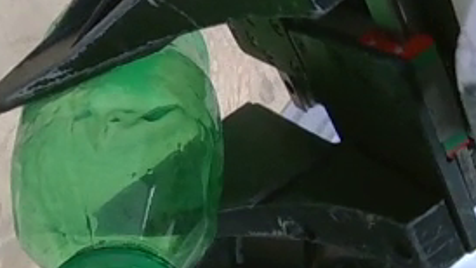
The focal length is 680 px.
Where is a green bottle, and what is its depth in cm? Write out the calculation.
Position in the image: (115, 180)
Edges: (16, 226), (214, 226)
Size in pixels = 214 - 16 = 198 px
True size ≈ 5.2 cm
Distance from the camera = focal length * true size / size in pixels = 680 * 5.2 / 198 = 17.9 cm
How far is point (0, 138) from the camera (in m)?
0.354
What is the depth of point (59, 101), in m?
0.181
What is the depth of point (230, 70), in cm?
51.6
